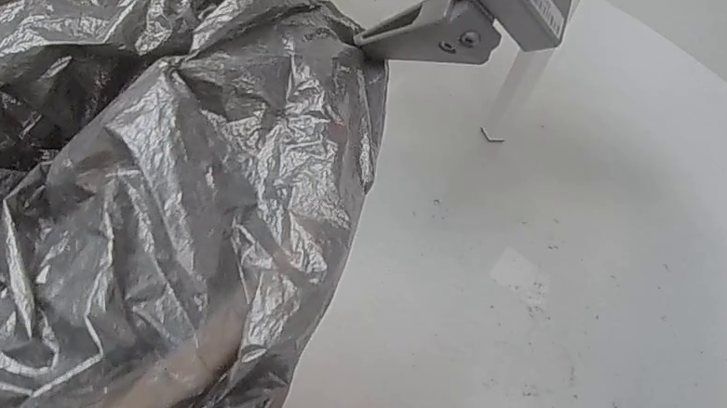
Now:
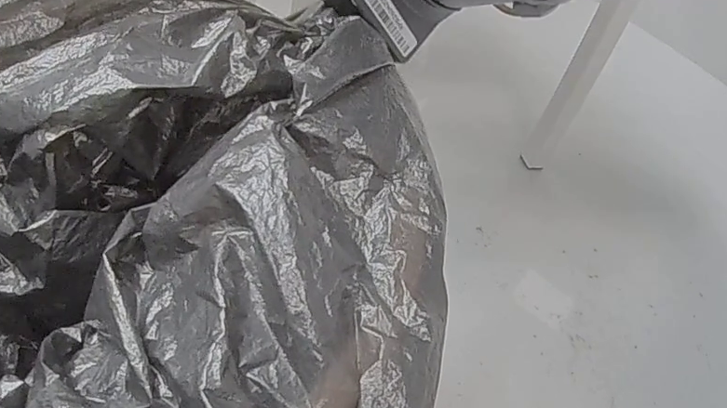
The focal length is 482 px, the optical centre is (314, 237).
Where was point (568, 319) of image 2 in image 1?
[526, 289]
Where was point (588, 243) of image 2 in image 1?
[549, 214]
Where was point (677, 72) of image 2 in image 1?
[645, 46]
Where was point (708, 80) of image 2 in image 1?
[678, 54]
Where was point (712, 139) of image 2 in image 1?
[680, 112]
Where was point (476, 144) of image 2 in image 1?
[435, 117]
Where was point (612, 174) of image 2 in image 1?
[574, 146]
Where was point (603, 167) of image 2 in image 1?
[566, 140]
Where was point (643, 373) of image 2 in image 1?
[604, 343]
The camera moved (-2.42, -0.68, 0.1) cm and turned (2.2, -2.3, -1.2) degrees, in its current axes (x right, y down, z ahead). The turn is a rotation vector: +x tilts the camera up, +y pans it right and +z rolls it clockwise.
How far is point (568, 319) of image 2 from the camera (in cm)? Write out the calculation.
Match in image 1: (526, 289)
Lens distortion: too large to triangulate
Depth by eye ≈ 43.3 cm
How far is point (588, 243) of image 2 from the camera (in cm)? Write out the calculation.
Match in image 1: (549, 214)
Lens distortion: too large to triangulate
Depth by eye ≈ 50.3 cm
